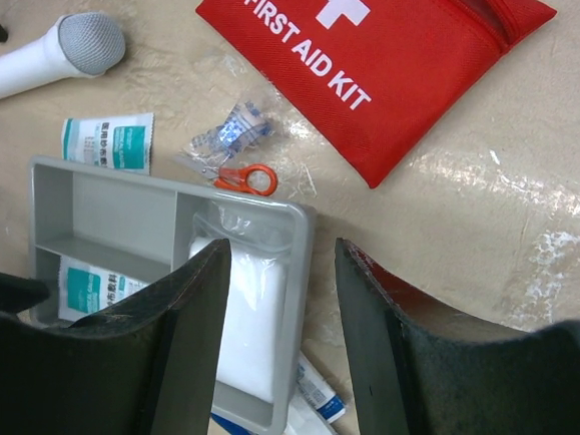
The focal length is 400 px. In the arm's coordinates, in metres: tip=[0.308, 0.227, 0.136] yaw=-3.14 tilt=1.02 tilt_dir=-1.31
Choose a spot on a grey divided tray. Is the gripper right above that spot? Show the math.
Grey divided tray: at (121, 222)
Spot straight below the gripper: (352, 243)
Error right in the picture: about -0.184 m
Error up in the picture: about 0.015 m
Picture right, in the arm's axes = (cos(yaw), sin(yaw)) = (cos(-3.14), sin(-3.14)) = (-1.000, -0.002)
Picture up, in the arm's axes = (-sin(yaw), cos(yaw)) = (0.002, -1.000)
Move = error right * picture right + error up * picture up = -0.184 * (-1.000, -0.002) + 0.015 * (0.002, -1.000) = (0.184, -0.015) m
Goal = tip + move = (0.308, 0.227) + (0.184, -0.015) = (0.492, 0.212) m
Length of the move = sqrt(0.184^2 + (-0.015)^2) = 0.185 m
Lined up (within 0.02 m)? 0.185 >= 0.02, so no
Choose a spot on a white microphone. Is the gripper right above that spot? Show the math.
White microphone: at (83, 44)
Spot straight below the gripper: (352, 243)
Error right in the picture: about -0.190 m
Error up in the picture: about 0.148 m
Picture right, in the arm's axes = (cos(yaw), sin(yaw)) = (cos(-3.14), sin(-3.14)) = (-1.000, -0.002)
Picture up, in the arm's axes = (-sin(yaw), cos(yaw)) = (0.002, -1.000)
Move = error right * picture right + error up * picture up = -0.190 * (-1.000, -0.002) + 0.148 * (0.002, -1.000) = (0.190, -0.148) m
Goal = tip + move = (0.308, 0.227) + (0.190, -0.148) = (0.498, 0.079) m
Length of the move = sqrt(0.190^2 + (-0.148)^2) = 0.241 m
Lined up (within 0.02 m)? 0.241 >= 0.02, so no
